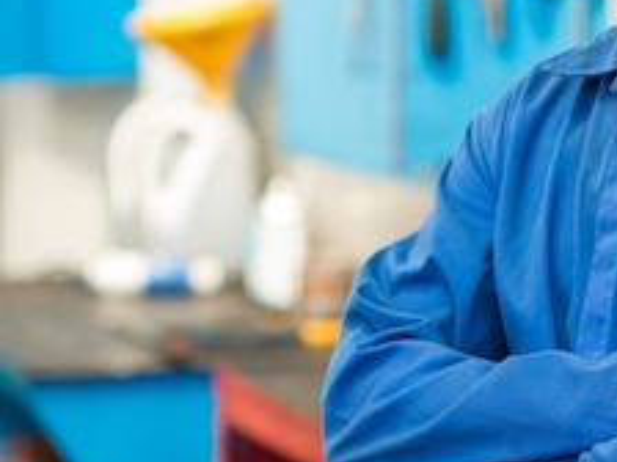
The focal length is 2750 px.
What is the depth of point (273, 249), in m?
4.406
